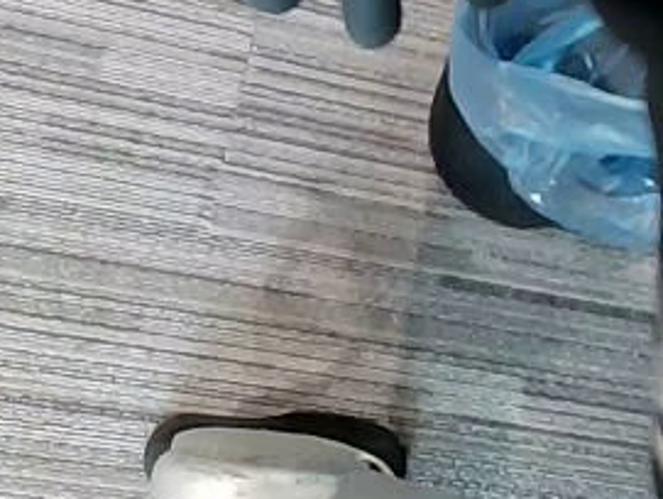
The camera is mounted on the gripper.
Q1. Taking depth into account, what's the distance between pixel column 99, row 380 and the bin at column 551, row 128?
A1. I'd say 400 millimeters.

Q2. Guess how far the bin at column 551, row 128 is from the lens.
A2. 299 millimeters from the camera.

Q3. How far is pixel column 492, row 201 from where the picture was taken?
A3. It's 564 millimeters away.

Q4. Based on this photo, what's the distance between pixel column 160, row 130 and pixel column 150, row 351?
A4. Just about 166 millimeters.

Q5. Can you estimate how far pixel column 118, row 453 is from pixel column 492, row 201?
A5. ~325 millimeters

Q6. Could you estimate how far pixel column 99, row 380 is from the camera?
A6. That's 572 millimeters.

